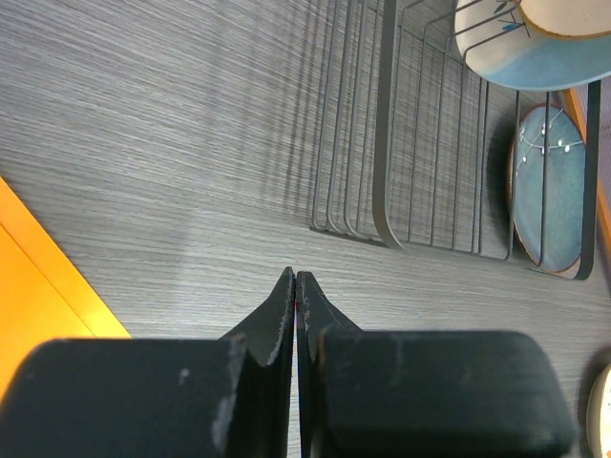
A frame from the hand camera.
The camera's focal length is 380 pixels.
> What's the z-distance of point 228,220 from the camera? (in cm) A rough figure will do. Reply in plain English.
About 26 cm.
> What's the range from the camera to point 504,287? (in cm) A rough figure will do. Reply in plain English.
Depth: 44 cm.
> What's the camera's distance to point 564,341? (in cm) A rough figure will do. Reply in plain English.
Depth: 52 cm.
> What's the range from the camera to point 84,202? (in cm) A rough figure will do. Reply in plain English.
Point 84,202 sits about 22 cm away.
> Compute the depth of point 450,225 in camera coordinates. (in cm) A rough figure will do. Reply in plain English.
Point 450,225 sits about 39 cm away.
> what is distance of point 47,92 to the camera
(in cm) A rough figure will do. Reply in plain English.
Depth: 21 cm.
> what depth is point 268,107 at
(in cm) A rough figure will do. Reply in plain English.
28 cm from the camera.
